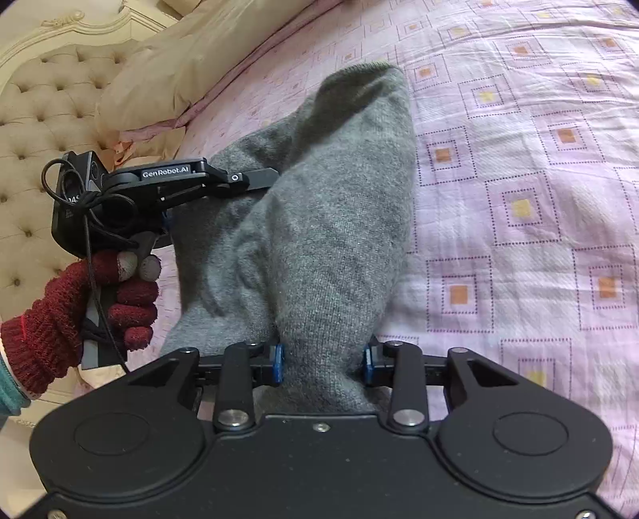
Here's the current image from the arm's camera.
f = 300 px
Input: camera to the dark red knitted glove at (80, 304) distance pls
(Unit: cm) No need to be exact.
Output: 17 cm
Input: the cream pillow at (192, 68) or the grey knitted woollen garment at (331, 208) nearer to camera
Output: The grey knitted woollen garment
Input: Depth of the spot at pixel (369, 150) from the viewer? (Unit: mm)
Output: 161 mm
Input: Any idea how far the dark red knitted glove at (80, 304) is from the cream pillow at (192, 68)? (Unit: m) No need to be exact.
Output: 0.55 m
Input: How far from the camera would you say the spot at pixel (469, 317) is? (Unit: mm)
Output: 135 mm
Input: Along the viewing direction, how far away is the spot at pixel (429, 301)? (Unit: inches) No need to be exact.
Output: 6 in
